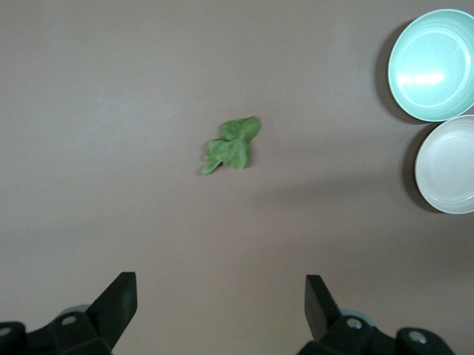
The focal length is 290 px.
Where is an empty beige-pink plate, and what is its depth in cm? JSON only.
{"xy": [447, 165], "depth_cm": 57.9}
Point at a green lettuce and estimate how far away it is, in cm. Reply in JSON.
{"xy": [232, 145], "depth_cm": 52.4}
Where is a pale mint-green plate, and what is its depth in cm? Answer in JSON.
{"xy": [433, 64], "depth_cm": 54.5}
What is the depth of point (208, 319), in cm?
62.2
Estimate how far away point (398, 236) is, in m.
0.609
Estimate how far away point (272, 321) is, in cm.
62.9
